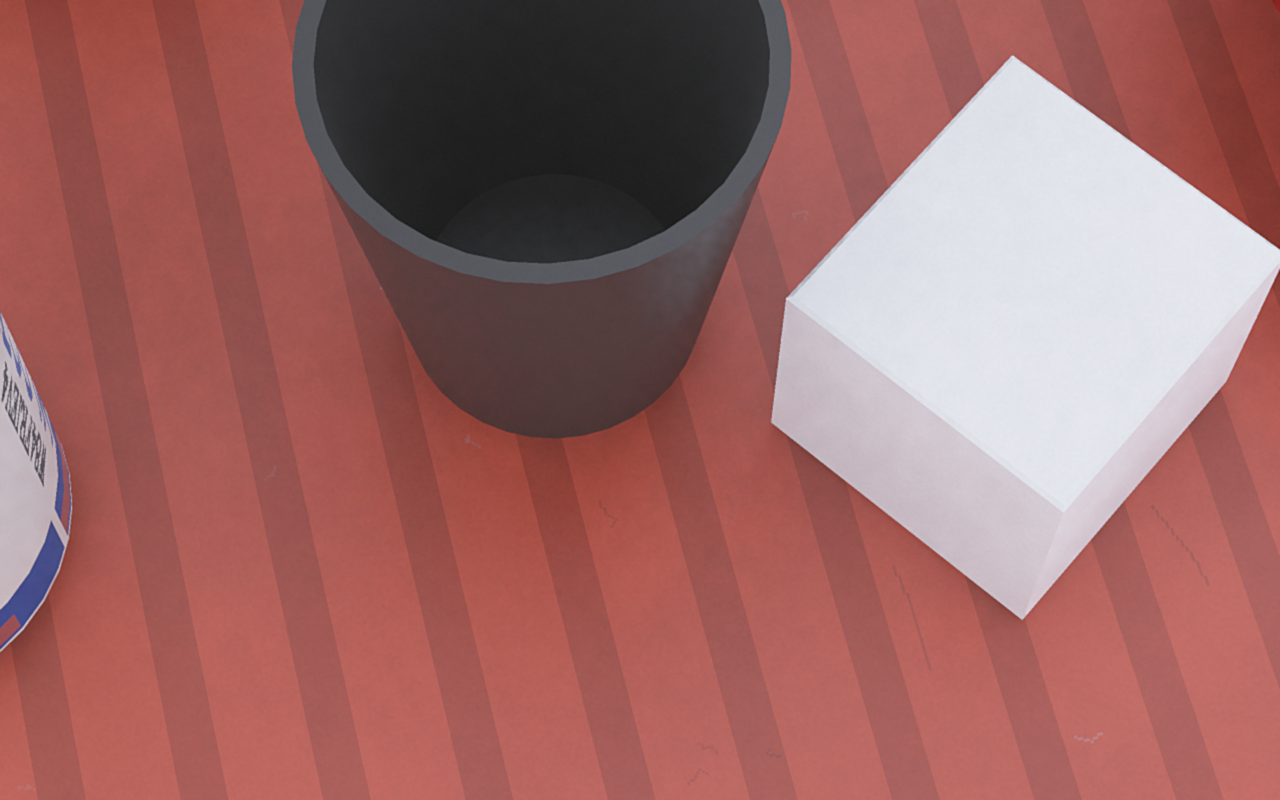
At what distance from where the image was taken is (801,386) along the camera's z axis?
45.6cm

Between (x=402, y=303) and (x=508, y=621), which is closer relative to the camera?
(x=402, y=303)

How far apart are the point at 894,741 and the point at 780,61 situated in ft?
0.36

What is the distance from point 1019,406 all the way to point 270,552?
0.12m

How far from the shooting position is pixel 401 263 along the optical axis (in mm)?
410

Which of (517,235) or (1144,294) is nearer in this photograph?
(1144,294)

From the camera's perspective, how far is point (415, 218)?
474mm

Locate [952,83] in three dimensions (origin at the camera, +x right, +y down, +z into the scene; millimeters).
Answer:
(53, -53, 502)

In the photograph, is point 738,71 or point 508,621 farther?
point 508,621

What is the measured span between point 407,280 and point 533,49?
0.06m

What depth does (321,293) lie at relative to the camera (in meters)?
0.49

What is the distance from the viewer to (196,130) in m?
0.50

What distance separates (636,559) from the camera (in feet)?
1.54

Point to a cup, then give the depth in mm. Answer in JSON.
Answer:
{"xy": [545, 183], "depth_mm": 490}

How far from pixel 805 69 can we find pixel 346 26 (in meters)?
0.10

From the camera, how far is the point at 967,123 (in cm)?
44.4

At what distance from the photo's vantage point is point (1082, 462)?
0.42 metres

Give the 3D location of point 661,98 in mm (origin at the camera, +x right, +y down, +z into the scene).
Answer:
(3, -47, 461)
